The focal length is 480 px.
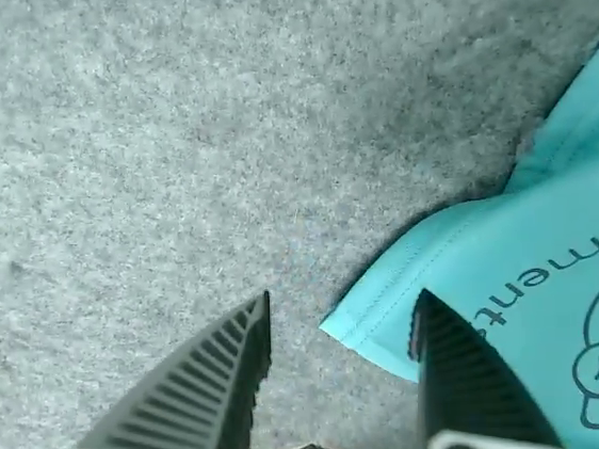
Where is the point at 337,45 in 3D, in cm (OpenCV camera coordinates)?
(1.3, -6.3, 17.1)

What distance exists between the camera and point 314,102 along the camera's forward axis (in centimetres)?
17.9

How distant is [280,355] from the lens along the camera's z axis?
0.226 metres

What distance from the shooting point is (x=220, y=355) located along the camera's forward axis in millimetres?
101

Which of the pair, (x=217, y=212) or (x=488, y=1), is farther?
(x=217, y=212)

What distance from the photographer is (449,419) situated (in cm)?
8.3

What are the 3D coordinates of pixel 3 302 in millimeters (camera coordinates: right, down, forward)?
(-128, 34, 212)

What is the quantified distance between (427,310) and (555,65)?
11.6cm

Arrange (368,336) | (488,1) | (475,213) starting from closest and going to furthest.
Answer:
(488,1), (475,213), (368,336)

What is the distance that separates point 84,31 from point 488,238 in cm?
16.5

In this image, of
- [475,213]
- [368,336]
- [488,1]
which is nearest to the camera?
[488,1]

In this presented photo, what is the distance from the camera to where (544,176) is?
18.7cm

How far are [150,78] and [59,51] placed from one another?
0.031 metres

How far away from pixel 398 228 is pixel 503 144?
53mm

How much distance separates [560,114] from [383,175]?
6.9 centimetres

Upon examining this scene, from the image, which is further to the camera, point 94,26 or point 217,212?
point 217,212

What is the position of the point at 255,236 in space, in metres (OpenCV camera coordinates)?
(-0.018, 0.005, 0.201)

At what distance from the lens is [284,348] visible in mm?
224

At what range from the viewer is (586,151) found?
182 mm

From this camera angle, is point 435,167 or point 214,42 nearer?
point 214,42

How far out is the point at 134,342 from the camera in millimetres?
223

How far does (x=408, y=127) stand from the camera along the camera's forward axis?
0.184 meters

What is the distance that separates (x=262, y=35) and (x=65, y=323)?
151 mm
